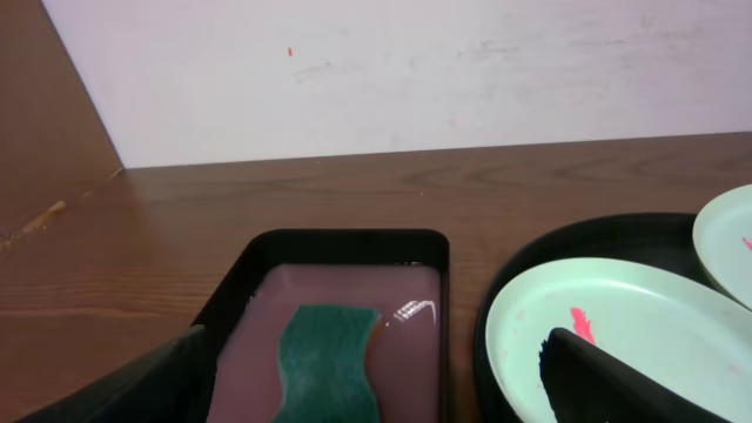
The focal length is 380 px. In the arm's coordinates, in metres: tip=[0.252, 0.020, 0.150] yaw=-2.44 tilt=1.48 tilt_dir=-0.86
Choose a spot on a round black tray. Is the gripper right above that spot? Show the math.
Round black tray: at (646, 239)
Spot straight below the gripper: below the picture
Offset right in the picture ≈ 0.240 m
Offset up in the picture ≈ 0.231 m
Picture right, in the arm's axes = (cos(yaw), sin(yaw)) = (cos(-2.44), sin(-2.44)) = (-0.764, -0.645)
Picture up, in the arm's axes = (-sin(yaw), cos(yaw)) = (0.645, -0.764)
Move = offset right × picture right + offset up × picture up = 0.240 × (-0.764, -0.645) + 0.231 × (0.645, -0.764) = (-0.034, -0.331) m
New position = tip + move = (0.252, 0.020) + (-0.034, -0.331) = (0.218, -0.311) m
Length of the move = √((-0.034)² + (-0.331)²) = 0.333 m
Lined up (within 0.02 m)? 0.333 ≥ 0.02, so no
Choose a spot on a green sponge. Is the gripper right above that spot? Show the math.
Green sponge: at (330, 397)
Spot straight below the gripper: below the picture
Offset right in the picture ≈ -0.043 m
Offset up in the picture ≈ 0.076 m
Picture right, in the arm's axes = (cos(yaw), sin(yaw)) = (cos(-2.44), sin(-2.44)) = (-0.764, -0.645)
Picture up, in the arm's axes = (-sin(yaw), cos(yaw)) = (0.645, -0.764)
Move = offset right × picture right + offset up × picture up = -0.043 × (-0.764, -0.645) + 0.076 × (0.645, -0.764) = (0.082, -0.030) m
New position = tip + move = (0.252, 0.020) + (0.082, -0.030) = (0.334, -0.010) m
Length of the move = √(0.082² + (-0.030)²) = 0.087 m
Lined up (within 0.02 m)? 0.087 ≥ 0.02, so no
